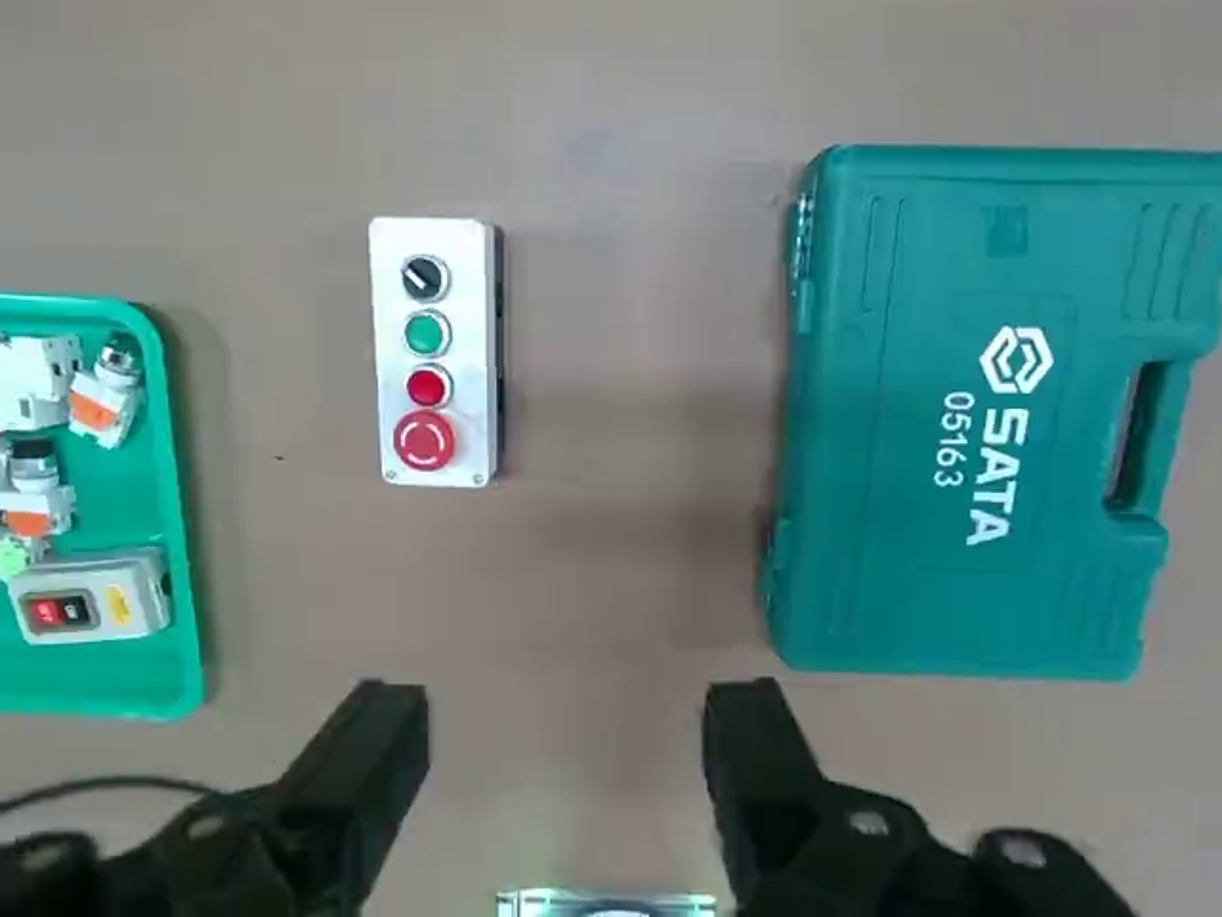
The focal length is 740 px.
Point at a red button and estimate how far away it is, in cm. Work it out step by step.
Pixel: (422, 434)
Edges: (394, 441), (453, 441)
Span in pixels = 453 - 394 = 59 px
Real span ≈ 3.7 cm
Distance from the camera = focal length * real span / span in pixels = 740 * 3.7 / 59 = 46.4 cm
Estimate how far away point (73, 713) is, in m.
0.61
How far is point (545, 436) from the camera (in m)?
0.55
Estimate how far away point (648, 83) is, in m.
0.48
